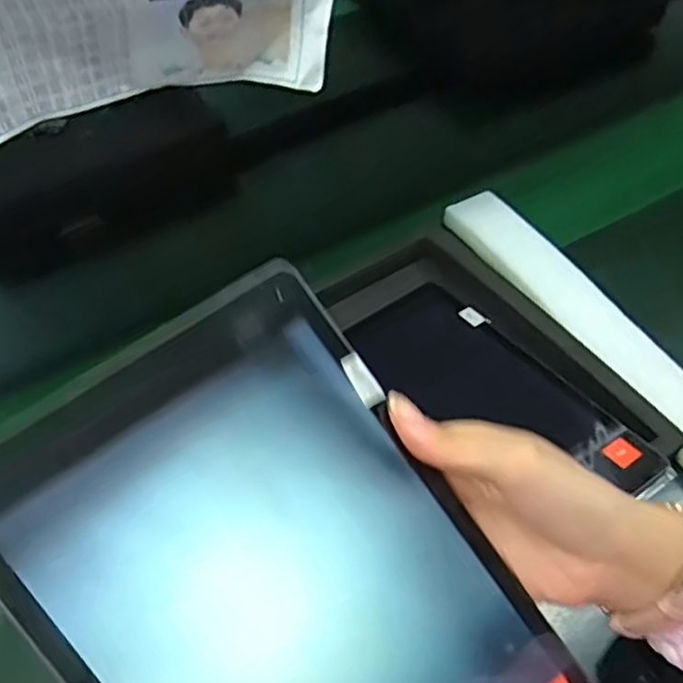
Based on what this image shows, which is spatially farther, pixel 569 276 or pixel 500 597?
pixel 569 276

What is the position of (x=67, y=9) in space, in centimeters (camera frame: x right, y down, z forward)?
(-12.2, -14.3, 33.3)

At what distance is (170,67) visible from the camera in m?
0.38

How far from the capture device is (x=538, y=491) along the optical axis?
0.27m

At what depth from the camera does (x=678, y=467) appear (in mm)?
516

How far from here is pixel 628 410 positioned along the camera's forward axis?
510 millimetres

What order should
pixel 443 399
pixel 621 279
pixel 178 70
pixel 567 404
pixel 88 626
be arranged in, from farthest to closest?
pixel 621 279 > pixel 443 399 > pixel 567 404 > pixel 178 70 > pixel 88 626

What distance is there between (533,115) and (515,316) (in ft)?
2.01

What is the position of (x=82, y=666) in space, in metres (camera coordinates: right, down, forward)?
(-0.091, 0.114, 0.221)

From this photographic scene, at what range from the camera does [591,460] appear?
482mm

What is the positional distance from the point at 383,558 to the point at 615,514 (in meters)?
0.10

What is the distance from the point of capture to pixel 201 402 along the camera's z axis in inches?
10.64

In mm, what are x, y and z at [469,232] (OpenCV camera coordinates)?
(119, -95, 668)

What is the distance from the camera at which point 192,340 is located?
0.28m

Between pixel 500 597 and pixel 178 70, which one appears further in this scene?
pixel 178 70

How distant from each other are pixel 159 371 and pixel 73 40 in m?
0.18

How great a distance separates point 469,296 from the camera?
0.60 meters

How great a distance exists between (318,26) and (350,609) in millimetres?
291

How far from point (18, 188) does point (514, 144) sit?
0.74 m

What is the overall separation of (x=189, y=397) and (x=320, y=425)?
0.06m

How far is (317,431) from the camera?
281mm

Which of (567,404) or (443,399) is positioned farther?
(443,399)

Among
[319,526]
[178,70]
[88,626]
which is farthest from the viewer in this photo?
[178,70]
